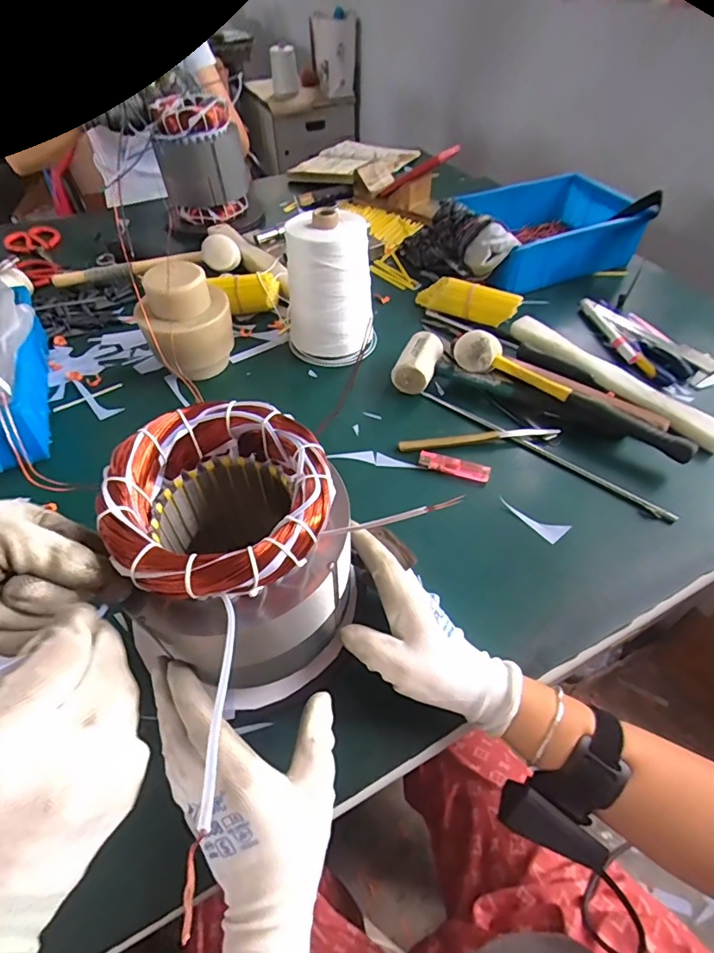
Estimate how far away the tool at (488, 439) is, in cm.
55.8
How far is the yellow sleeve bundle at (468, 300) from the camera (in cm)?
71.2
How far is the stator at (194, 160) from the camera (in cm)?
90.7
